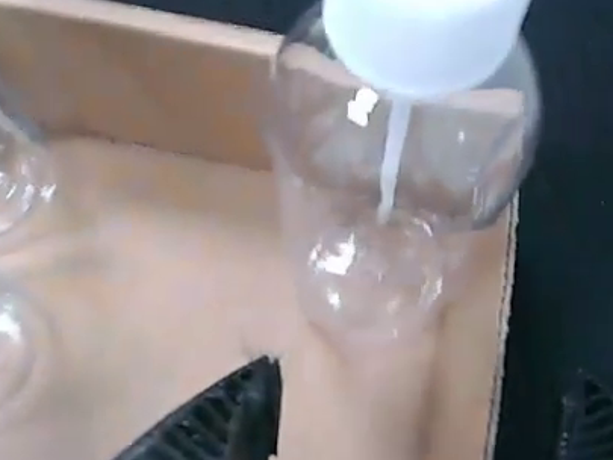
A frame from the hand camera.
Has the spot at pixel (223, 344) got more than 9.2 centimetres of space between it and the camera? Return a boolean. True
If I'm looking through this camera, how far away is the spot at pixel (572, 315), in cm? 17.0
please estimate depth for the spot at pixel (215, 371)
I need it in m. 0.172
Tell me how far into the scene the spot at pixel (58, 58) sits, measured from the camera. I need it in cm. 16.6
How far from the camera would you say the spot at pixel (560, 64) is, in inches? 7.5
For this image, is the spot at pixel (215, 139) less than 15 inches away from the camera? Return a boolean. True
